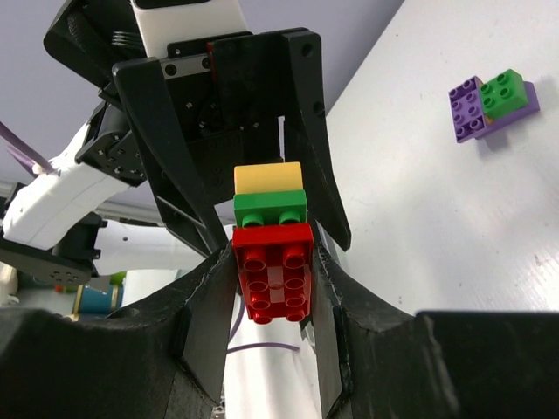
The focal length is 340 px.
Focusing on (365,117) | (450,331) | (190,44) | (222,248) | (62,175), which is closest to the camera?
(450,331)

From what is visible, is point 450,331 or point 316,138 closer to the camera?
point 450,331

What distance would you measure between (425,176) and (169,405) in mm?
411

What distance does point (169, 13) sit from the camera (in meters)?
0.171

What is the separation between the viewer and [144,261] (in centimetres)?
47.5

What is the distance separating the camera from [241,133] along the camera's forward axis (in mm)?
213

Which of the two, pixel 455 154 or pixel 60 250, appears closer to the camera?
pixel 455 154

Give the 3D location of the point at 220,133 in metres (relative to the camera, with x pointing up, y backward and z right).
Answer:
(0.045, -0.208, -0.040)

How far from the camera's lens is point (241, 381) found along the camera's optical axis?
2.557 ft

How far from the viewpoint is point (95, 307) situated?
2.213 meters

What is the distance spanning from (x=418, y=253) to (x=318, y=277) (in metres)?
0.340

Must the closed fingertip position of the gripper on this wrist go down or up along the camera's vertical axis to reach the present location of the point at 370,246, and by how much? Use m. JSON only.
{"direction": "down", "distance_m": 0.036}

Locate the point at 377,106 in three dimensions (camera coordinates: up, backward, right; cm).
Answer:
(15.8, -53.4, 14.2)

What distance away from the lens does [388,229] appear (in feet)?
1.515

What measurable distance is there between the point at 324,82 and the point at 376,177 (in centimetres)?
26.5

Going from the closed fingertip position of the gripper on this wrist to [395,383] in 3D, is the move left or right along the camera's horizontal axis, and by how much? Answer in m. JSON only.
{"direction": "right", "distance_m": 0.018}

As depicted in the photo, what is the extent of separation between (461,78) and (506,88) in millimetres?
104

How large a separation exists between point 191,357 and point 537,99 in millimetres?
380

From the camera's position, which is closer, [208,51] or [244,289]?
[244,289]

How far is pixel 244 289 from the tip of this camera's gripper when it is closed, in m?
0.022

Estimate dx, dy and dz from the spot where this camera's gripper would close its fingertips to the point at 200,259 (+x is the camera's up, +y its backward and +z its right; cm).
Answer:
(-5.5, -33.9, -11.7)

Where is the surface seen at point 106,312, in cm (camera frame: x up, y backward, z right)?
(-68.6, -223.6, -118.7)

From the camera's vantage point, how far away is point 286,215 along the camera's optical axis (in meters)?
0.147

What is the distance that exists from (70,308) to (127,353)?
9.011ft

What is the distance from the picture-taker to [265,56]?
0.191 meters

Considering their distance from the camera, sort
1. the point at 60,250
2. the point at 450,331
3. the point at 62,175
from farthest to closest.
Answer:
the point at 60,250, the point at 62,175, the point at 450,331

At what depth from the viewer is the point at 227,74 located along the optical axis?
0.189 metres
